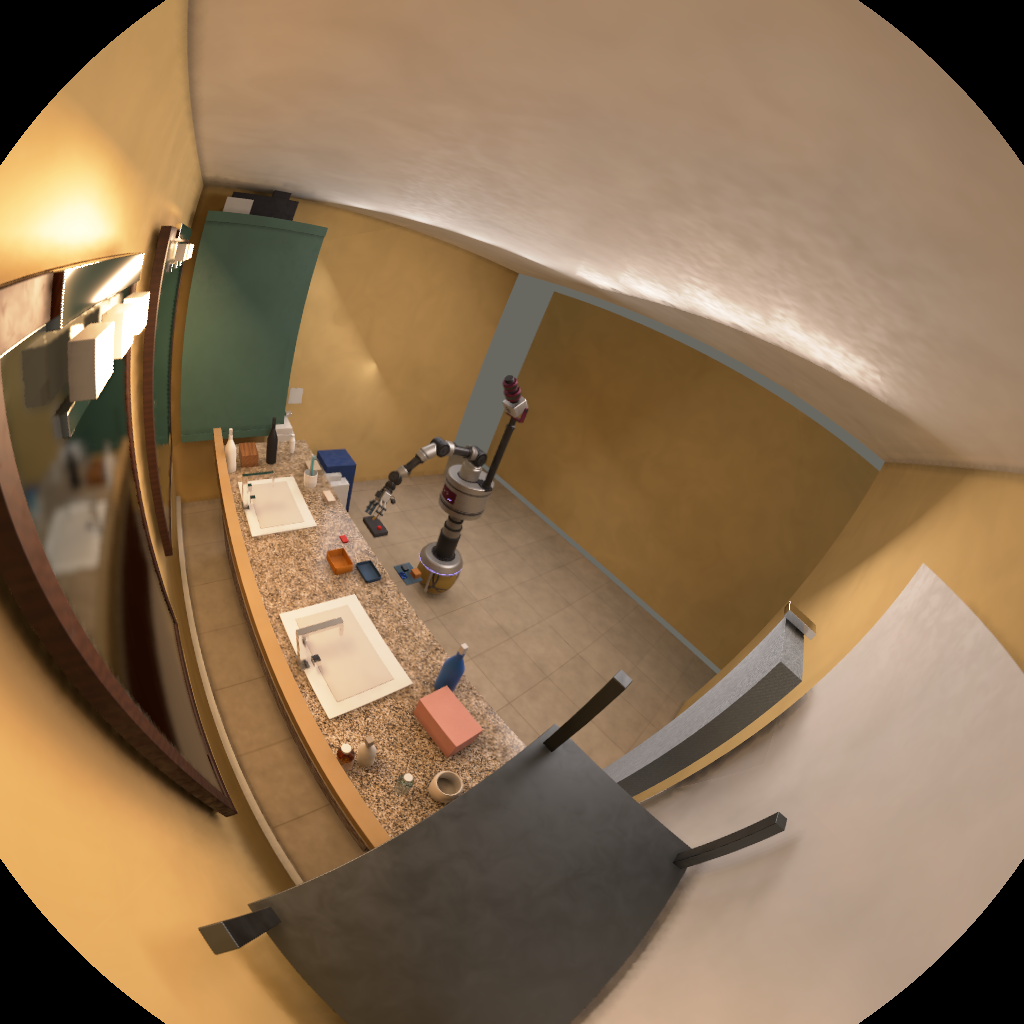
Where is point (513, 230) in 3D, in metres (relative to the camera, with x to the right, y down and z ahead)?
(0.008, -1.536, 1.631)

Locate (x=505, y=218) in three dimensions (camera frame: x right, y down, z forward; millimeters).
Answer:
(-32, -1430, 1424)

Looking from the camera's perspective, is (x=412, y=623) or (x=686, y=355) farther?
(x=686, y=355)

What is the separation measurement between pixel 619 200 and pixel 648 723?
3374 millimetres

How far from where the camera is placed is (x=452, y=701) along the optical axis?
1229 mm

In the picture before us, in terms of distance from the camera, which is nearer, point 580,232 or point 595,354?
point 580,232

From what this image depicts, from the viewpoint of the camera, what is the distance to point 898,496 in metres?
1.208

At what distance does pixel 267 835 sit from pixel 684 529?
4.311 metres

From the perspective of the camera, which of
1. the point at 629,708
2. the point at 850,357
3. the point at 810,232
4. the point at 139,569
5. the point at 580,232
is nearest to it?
the point at 810,232

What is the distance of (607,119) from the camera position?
39.2cm

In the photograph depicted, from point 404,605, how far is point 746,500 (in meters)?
3.312

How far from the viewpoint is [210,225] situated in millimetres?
1262

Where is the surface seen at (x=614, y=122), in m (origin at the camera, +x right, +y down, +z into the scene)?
(0.188, -0.714, 0.394)

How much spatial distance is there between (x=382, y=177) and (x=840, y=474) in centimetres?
409.7

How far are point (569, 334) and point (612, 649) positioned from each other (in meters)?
3.724

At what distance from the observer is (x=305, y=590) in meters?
1.500

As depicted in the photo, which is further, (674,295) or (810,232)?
(674,295)

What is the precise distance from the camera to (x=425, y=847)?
42.4cm

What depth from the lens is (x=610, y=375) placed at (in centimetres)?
407.1

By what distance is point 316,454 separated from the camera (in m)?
3.388

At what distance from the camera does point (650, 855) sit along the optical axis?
0.494 metres

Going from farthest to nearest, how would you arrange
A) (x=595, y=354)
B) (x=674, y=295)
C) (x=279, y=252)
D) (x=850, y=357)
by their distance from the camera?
(x=595, y=354) → (x=279, y=252) → (x=674, y=295) → (x=850, y=357)

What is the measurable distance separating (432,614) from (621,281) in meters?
2.753
